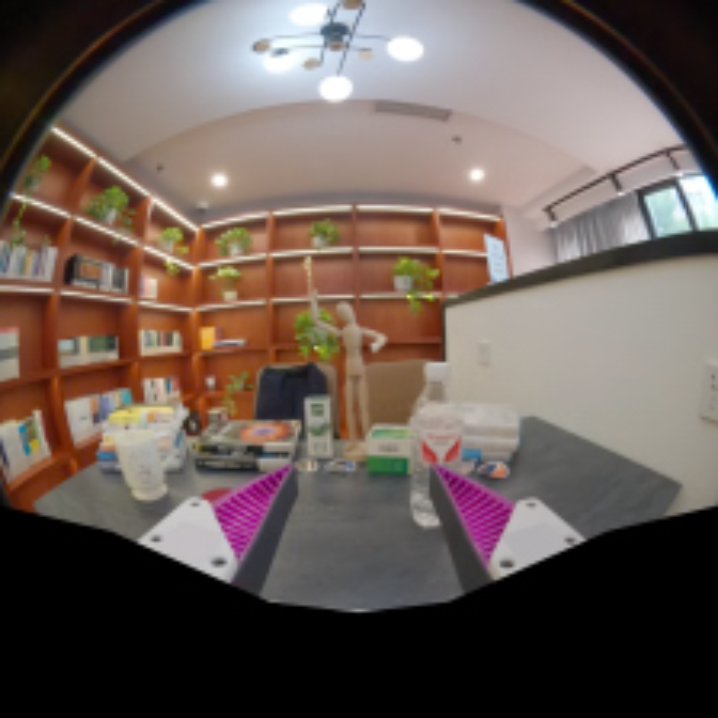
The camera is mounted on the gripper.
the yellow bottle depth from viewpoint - Yellow bottle not visible.
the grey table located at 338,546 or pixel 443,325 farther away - Pixel 443,325.
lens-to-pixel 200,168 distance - 1.52 metres.
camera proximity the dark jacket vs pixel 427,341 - The dark jacket.
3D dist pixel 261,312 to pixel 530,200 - 2.99 metres.
